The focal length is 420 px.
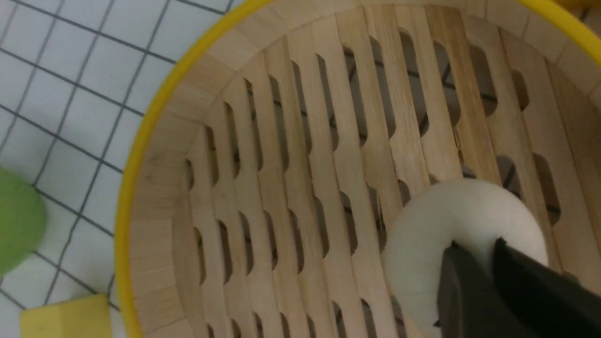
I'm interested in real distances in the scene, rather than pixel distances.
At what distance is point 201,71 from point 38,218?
0.570 feet

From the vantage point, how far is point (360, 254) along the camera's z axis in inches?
7.93

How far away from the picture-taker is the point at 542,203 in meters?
0.18

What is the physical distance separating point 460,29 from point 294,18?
78 mm

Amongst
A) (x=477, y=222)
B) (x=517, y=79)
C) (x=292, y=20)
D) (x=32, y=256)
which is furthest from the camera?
(x=32, y=256)

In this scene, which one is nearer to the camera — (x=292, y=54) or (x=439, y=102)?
(x=439, y=102)

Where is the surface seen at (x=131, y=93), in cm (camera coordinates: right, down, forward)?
(-12.3, -5.7, 29.5)

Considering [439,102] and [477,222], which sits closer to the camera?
[477,222]

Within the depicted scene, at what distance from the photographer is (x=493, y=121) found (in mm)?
189

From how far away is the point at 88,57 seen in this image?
312mm

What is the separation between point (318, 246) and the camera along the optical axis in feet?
0.69

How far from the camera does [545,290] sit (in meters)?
0.09

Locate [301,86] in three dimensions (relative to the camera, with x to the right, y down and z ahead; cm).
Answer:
(-0.4, -4.8, 22.8)

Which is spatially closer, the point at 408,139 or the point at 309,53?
the point at 408,139

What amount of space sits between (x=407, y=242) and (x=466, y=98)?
100mm

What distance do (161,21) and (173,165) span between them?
0.12 meters

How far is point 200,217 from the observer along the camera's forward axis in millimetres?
233

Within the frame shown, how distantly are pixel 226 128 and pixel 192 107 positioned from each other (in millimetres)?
21

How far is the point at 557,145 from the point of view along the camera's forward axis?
0.588 ft

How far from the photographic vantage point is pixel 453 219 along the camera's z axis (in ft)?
0.38

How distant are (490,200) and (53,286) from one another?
1.000 feet

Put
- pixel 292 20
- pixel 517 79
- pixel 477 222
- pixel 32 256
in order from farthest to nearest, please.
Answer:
pixel 32 256 > pixel 292 20 > pixel 517 79 > pixel 477 222

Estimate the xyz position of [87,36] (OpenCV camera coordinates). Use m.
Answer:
(-0.163, -0.103, 0.315)
